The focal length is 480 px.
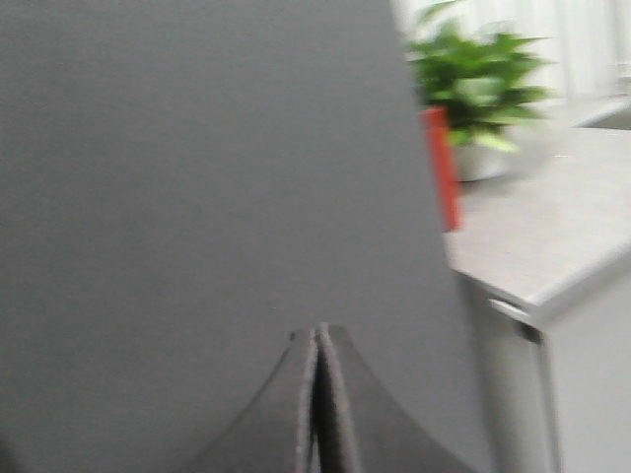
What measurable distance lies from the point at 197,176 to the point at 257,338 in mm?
166

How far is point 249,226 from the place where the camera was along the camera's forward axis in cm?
44.9

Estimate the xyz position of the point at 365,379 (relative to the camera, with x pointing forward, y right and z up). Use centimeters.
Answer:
(8.8, 0.8, -2.8)

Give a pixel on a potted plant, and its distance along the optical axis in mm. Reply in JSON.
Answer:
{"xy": [474, 79], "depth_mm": 919}

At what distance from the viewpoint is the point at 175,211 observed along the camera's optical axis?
0.416 metres

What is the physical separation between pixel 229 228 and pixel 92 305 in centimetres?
12.9

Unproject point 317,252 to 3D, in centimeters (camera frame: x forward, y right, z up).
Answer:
(48.7, -0.1, -2.7)

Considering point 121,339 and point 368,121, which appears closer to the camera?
point 121,339

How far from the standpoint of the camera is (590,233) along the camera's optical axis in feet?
2.498

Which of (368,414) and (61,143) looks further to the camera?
(61,143)

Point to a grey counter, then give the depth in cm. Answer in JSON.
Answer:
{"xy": [541, 236], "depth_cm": 78.8}

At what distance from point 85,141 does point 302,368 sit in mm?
347

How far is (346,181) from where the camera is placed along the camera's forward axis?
1.611 feet

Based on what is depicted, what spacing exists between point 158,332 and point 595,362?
65.5 cm

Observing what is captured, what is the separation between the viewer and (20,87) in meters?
0.348

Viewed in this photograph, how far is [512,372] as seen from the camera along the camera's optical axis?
29.80 inches

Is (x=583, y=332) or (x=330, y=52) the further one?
(x=583, y=332)

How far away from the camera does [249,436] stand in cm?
7.0

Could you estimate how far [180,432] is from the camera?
1.478 ft
